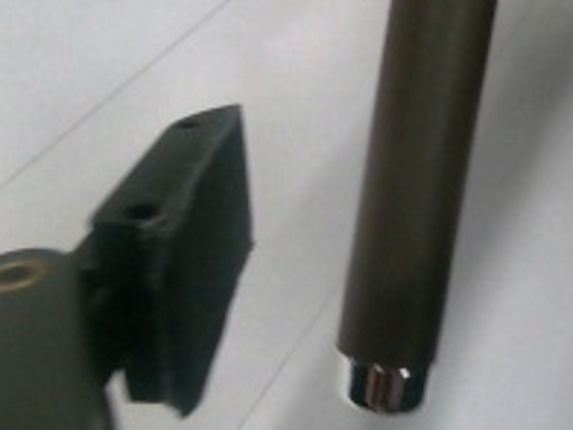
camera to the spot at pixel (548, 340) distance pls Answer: 17.8 cm.
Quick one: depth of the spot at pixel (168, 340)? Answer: 8.3 cm.
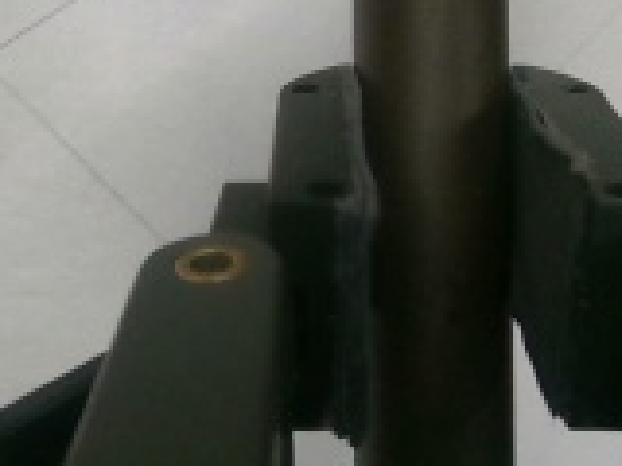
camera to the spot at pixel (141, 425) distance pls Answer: 6.2 cm.
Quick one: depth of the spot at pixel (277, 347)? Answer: 7.0 cm.
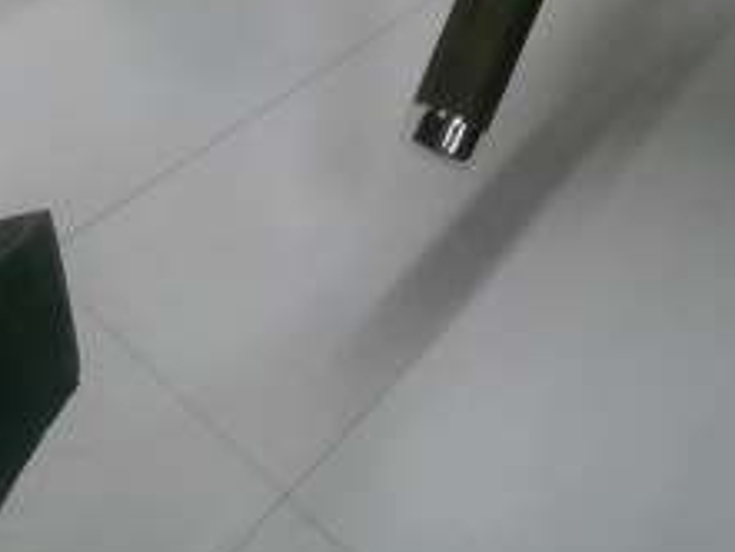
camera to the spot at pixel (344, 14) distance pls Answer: 27.3 cm.
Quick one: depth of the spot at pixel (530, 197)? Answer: 24.2 cm.
